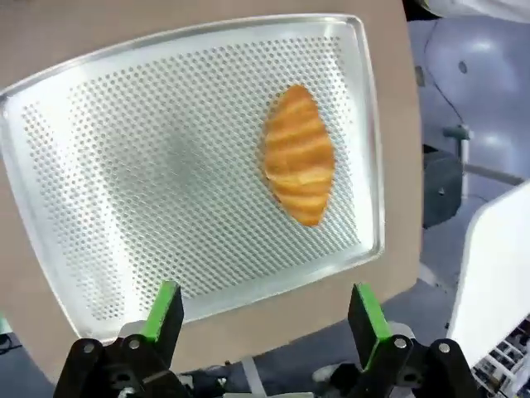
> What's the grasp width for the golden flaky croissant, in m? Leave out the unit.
0.066
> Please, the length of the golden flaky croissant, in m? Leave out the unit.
0.137
